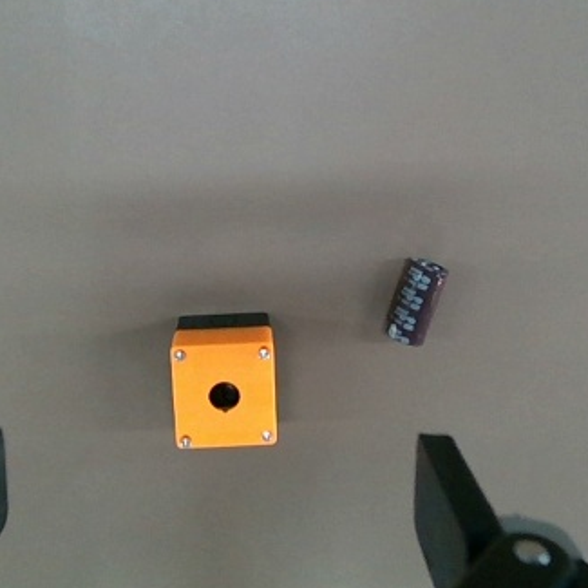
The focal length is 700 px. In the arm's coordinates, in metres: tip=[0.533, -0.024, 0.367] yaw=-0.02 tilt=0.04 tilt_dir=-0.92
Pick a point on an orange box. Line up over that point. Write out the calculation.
Orange box: at (219, 351)
Going straight down, the gripper lands at: (230, 202)
Error right in the image ≈ -0.008 m
Error up in the image ≈ -0.097 m
Image right, in the arm's axes = (cos(yaw), sin(yaw)) = (cos(-0.02), sin(-0.02)) = (1.000, -0.020)
Image up, in the arm's axes = (-sin(yaw), cos(yaw)) = (0.020, 1.000)
Move = error right × image right + error up × image up = -0.008 × (1.000, -0.020) + (-0.097) × (0.020, 1.000) = (-0.010, -0.097) m
Goal = tip + move = (0.533, -0.024) + (-0.010, -0.097) = (0.523, -0.121) m
Length of the move = √((-0.010)² + (-0.097)²) = 0.098 m
Lined up already (within 0.02 m)? 0.098 ≥ 0.02, so no
